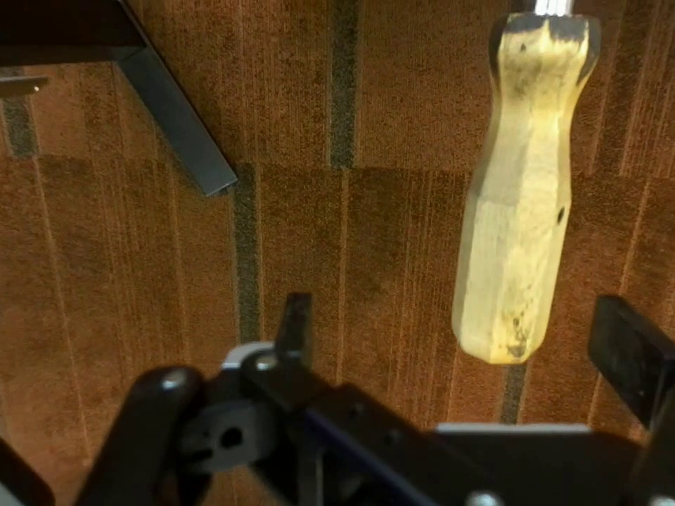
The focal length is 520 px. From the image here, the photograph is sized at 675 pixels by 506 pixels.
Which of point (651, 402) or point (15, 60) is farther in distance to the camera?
point (15, 60)

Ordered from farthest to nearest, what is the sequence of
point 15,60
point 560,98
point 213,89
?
point 213,89 > point 15,60 > point 560,98

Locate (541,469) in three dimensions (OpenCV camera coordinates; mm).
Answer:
(34, 36, 85)

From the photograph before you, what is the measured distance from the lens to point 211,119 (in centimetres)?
100.4

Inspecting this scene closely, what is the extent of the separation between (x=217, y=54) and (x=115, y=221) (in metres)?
0.40

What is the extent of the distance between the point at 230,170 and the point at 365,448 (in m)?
0.92

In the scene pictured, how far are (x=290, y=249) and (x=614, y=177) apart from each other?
0.69 m

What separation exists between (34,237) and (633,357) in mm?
1193

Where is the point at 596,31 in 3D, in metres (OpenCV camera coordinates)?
(0.082, -0.070, 0.161)

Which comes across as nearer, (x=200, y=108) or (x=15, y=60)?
(x=15, y=60)

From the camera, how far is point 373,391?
123.5 cm

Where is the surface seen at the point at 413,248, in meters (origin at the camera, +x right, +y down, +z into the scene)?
(0.164, -0.010, 1.101)

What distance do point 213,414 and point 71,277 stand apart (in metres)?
1.15

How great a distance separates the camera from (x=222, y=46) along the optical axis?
3.138 ft

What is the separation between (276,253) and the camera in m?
1.10

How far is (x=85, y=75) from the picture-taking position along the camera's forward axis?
3.199 feet

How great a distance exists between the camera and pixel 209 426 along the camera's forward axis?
11.1cm

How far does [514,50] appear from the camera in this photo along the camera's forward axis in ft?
0.52

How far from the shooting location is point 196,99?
0.99 m

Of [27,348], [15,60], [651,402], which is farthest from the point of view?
[27,348]

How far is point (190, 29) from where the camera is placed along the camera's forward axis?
94.7cm

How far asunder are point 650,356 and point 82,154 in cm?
109.3
